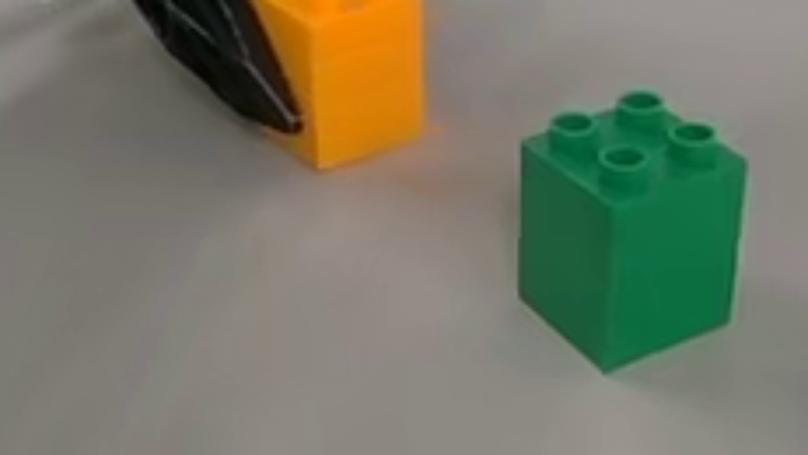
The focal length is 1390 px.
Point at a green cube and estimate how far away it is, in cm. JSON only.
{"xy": [631, 194], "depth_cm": 25.9}
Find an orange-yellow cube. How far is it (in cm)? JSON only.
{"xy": [344, 22], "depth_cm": 32.2}
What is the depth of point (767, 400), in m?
0.26
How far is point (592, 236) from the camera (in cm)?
26.4
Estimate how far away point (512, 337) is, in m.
0.29
